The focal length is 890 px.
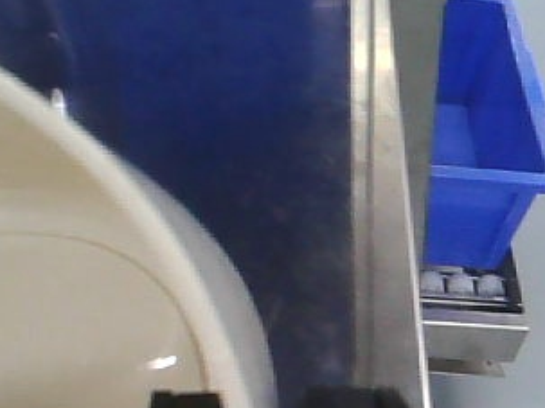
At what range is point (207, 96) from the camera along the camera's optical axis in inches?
17.48

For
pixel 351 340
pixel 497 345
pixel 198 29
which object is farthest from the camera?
pixel 497 345

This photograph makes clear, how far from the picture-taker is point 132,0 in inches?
20.00

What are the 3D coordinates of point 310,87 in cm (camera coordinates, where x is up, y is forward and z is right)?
(5.8, 44.3, 1.9)

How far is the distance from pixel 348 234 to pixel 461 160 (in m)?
0.858

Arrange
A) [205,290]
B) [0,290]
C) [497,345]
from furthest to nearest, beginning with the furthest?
[497,345], [0,290], [205,290]

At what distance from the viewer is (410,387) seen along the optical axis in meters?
0.323

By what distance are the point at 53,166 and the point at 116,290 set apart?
1.30 inches

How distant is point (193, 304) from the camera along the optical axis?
0.107 m

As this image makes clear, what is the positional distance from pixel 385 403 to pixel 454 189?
89.5 cm

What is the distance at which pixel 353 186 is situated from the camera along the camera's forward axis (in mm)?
395

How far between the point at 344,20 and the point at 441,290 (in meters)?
0.635

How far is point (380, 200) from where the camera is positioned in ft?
1.274

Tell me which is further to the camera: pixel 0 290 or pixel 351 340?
pixel 351 340

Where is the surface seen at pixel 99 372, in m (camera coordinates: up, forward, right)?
(-0.033, 0.175, -0.034)

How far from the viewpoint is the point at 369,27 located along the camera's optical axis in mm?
473

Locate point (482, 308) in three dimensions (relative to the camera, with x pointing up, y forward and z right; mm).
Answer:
(-122, 1038, 246)

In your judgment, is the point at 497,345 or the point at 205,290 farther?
the point at 497,345

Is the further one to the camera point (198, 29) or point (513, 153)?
point (513, 153)

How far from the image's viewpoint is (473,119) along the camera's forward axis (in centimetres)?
123.1

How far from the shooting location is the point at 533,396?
119.7cm

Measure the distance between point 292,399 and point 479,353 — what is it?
83.6 cm
